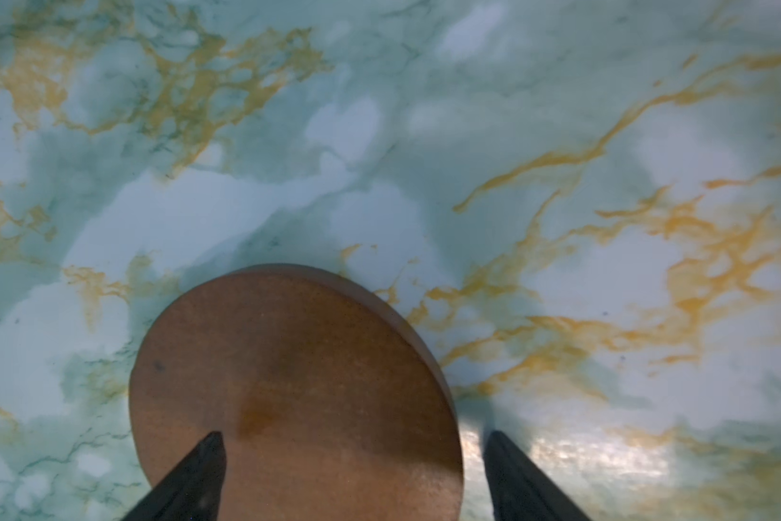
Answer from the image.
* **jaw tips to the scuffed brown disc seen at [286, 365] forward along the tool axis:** 0.9 centimeters
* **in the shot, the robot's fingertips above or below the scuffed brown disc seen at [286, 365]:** below
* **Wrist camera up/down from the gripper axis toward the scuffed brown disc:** up
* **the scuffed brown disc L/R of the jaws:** left
